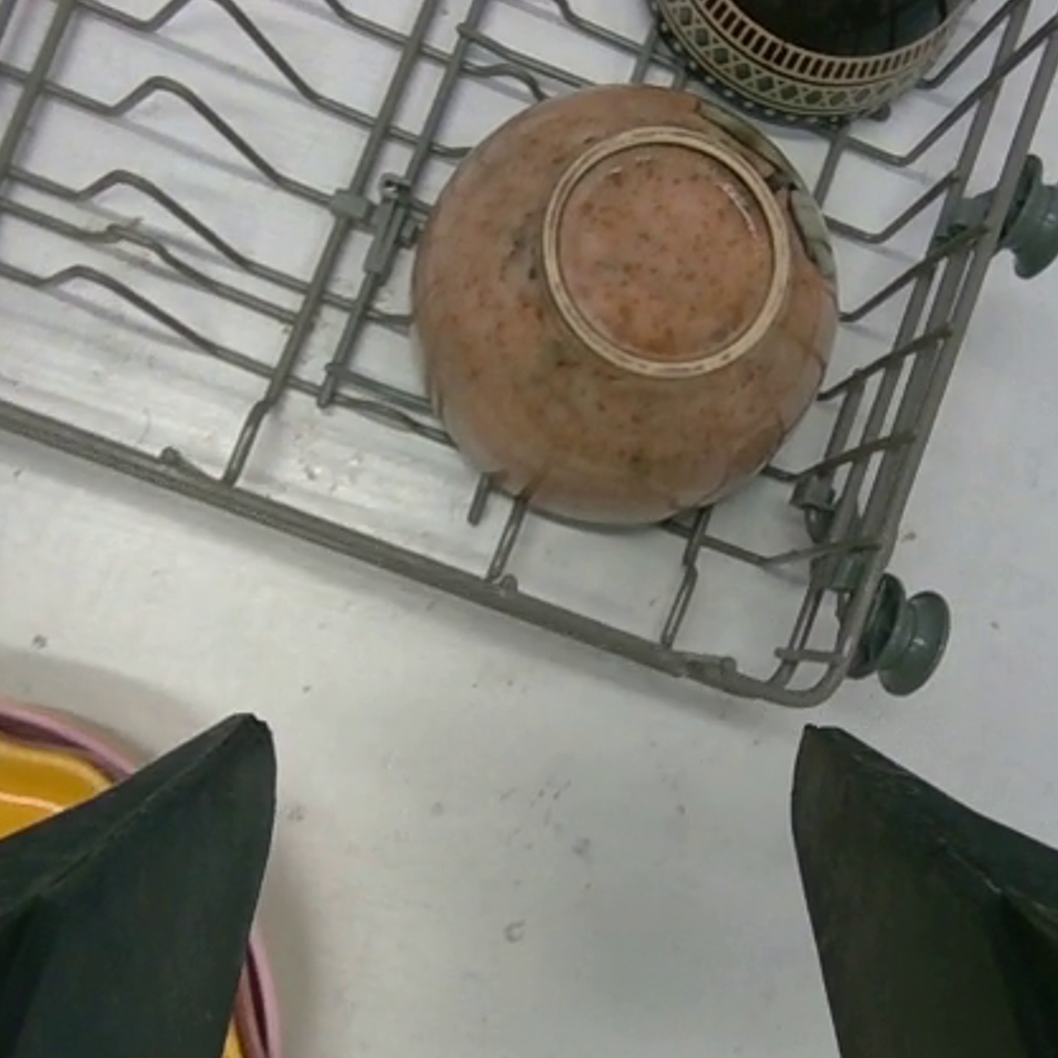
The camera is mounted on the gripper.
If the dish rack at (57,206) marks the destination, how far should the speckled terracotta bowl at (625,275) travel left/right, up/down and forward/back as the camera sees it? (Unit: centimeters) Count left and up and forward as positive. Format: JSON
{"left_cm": 17.1, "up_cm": 3.7, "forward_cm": 5.1}
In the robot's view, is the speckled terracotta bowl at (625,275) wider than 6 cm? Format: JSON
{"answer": true}
